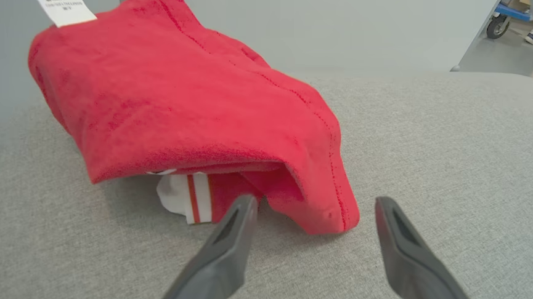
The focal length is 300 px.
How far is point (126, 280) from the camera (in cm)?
16.4
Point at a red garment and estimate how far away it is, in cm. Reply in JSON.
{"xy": [169, 99], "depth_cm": 15.0}
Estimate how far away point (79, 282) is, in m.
0.161
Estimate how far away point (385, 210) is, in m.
0.101
